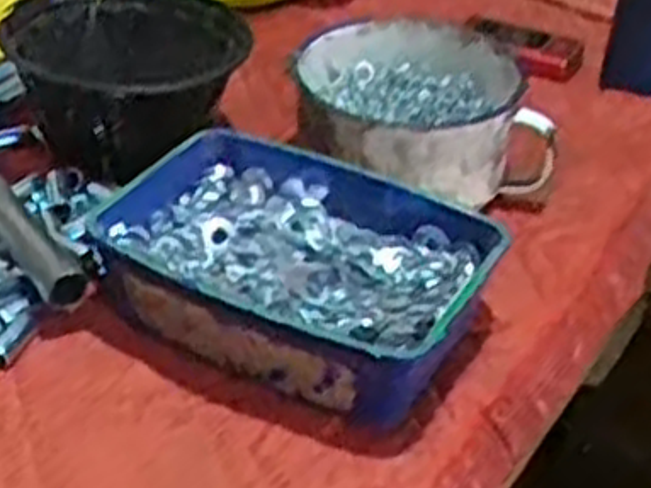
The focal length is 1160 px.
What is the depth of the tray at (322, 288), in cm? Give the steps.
Edge pixels: (110, 199), (461, 340)
Real size: about 21.4 cm
Size in the image = sqrt((461 - 110)^2 + (340 - 199)^2) = 378 px
Depth = focal length * real size / size in the image = 1160 * 21.4 / 378 = 65.7 cm
